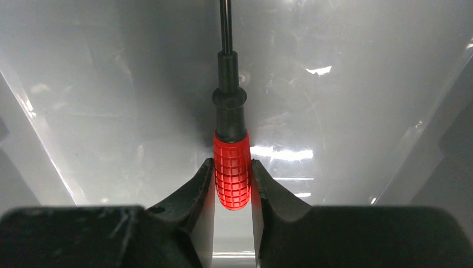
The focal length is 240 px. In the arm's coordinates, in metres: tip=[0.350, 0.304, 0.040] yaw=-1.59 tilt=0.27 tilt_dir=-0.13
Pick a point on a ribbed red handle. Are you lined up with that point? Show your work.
Ribbed red handle: at (232, 177)
Where the gripper would land: (234, 165)
Error right in the picture ≈ -0.002 m
Error up in the picture ≈ 0.002 m
Picture right, in the arm's axes = (cos(yaw), sin(yaw)) = (cos(-1.59), sin(-1.59)) = (-0.019, -1.000)
Picture up, in the arm's axes = (-sin(yaw), cos(yaw)) = (1.000, -0.019)
Move = error right · picture right + error up · picture up = -0.002 · (-0.019, -1.000) + 0.002 · (1.000, -0.019) = (0.002, 0.002) m
Goal = tip + move = (0.350, 0.304) + (0.002, 0.002) = (0.352, 0.306) m
Length of the move = √(0.002² + 0.002²) = 0.003 m
Lined up (within 0.02 m)? 0.003 < 0.02, so yes
